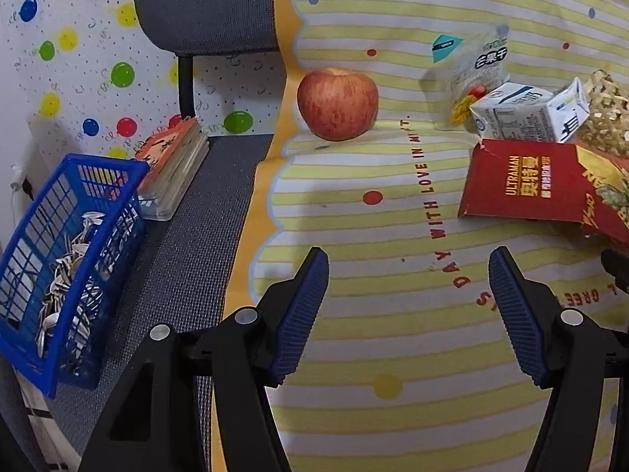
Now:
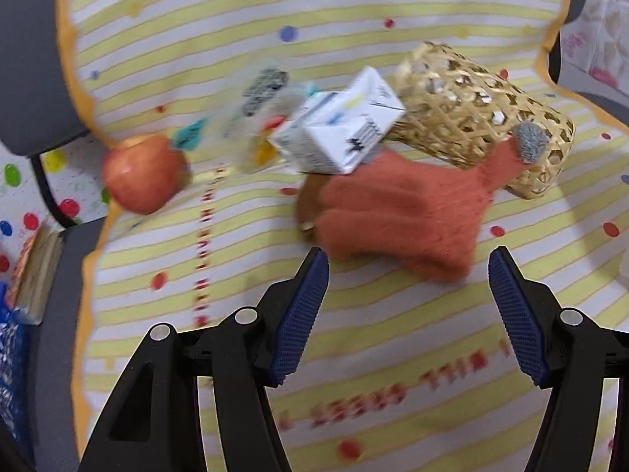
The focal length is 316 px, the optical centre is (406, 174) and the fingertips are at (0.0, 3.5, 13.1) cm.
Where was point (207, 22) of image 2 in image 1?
out of view
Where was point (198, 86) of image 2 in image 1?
[418, 45]
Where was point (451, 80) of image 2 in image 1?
[618, 102]
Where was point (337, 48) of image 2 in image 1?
[531, 53]
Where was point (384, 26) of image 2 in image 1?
[562, 47]
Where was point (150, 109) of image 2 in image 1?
[361, 49]
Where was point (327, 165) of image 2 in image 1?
[545, 137]
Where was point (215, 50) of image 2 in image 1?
[447, 22]
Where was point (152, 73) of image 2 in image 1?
[380, 20]
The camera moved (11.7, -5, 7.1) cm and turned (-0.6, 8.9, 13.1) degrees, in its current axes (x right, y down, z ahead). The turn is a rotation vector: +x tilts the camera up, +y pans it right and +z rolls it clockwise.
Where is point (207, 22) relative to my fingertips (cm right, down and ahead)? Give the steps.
In image 1: out of view, so can't triangulate
Estimated depth ≈ 19.5 cm
Right of the camera ≈ -16.0 cm
Down from the camera ≈ -12.2 cm
Offset = (right, down, depth) - fingertips = (-16.0, -12.2, 19.5) - (0.0, 3.5, 13.1) = (-16.0, -15.7, 6.4) cm
Between the fingers? no
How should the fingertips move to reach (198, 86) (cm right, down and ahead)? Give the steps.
In image 1: (418, 45)
Lens distortion: too large to triangulate
Estimated depth ≈ 22.3 cm
Right of the camera ≈ -18.1 cm
Down from the camera ≈ -7.6 cm
Offset = (right, down, depth) - fingertips = (-18.1, -7.6, 22.3) - (0.0, 3.5, 13.1) = (-18.1, -11.1, 9.2) cm
Between the fingers? no
